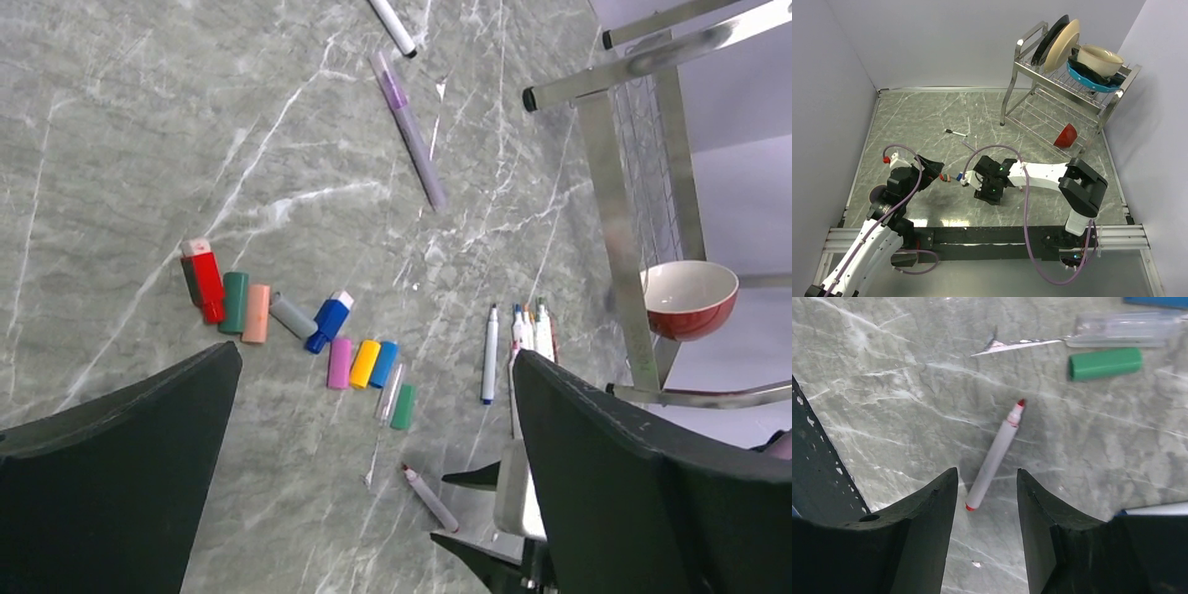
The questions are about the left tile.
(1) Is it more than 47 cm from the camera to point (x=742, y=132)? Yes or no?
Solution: Yes.
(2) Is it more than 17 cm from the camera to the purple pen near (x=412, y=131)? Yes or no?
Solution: Yes.
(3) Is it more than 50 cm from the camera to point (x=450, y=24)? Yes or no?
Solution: No.
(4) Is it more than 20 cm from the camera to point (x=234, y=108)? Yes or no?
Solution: Yes.
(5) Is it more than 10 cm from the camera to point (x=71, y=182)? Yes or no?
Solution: Yes.
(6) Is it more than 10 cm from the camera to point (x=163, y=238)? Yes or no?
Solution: Yes.
